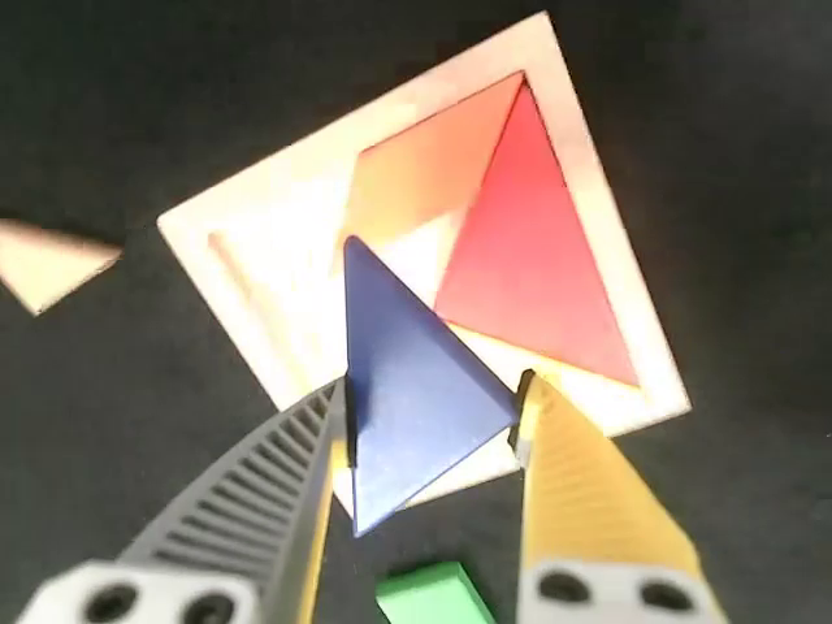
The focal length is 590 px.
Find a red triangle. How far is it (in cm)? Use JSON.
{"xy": [533, 259], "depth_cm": 17.2}
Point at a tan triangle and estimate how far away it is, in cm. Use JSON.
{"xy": [47, 259], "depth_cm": 18.7}
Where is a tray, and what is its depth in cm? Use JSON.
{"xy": [351, 141], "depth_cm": 16.4}
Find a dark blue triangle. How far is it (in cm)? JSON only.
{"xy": [410, 390], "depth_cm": 12.1}
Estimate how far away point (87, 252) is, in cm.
18.7
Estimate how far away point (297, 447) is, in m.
0.103
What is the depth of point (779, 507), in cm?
20.6
